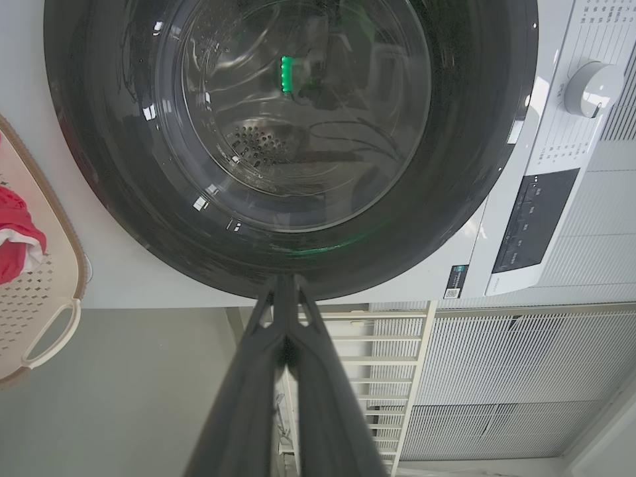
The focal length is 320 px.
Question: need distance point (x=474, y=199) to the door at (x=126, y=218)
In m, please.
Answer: ~0.425 meters

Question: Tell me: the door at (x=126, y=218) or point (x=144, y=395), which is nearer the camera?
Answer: The door at (x=126, y=218)

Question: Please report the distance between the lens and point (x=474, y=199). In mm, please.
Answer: ~391 millimeters

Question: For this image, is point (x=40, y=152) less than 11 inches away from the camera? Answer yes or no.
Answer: No

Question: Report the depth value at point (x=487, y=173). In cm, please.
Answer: ~36.6 centimeters

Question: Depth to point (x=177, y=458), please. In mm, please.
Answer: ~1035 millimeters

